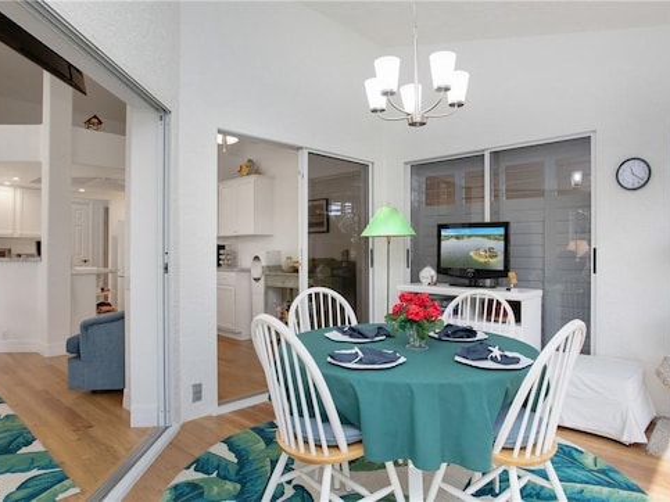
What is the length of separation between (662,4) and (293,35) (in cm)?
279

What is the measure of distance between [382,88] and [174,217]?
1694 millimetres

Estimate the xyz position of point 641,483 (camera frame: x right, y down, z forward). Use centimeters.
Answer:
(163, 123, 212)

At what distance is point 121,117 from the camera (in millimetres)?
7454

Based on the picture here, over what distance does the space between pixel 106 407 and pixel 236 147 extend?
407cm

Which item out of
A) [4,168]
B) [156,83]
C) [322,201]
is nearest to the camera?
[156,83]

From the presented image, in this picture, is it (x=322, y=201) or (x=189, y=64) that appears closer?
(x=189, y=64)

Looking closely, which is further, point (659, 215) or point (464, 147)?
point (464, 147)

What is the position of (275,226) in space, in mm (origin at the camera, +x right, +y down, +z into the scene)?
(-802, -333, 5805)

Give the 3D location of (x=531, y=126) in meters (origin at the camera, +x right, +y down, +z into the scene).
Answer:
(1.69, -1.06, 3.48)

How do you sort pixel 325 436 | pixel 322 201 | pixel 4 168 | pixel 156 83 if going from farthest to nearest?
pixel 4 168
pixel 322 201
pixel 156 83
pixel 325 436

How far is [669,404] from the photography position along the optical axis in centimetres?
284

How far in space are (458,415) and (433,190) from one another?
313 cm

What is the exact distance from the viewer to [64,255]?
4899 millimetres

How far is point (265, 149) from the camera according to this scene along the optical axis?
234 inches

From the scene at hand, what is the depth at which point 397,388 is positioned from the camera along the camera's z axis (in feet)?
4.99

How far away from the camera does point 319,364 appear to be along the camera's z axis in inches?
69.9

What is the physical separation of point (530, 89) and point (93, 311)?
5362 mm

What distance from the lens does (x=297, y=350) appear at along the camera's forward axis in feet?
4.97

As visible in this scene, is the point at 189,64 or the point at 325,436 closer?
the point at 325,436

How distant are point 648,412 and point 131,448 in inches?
134

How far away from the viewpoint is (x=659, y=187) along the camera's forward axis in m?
2.85

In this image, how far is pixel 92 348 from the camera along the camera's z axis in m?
3.47
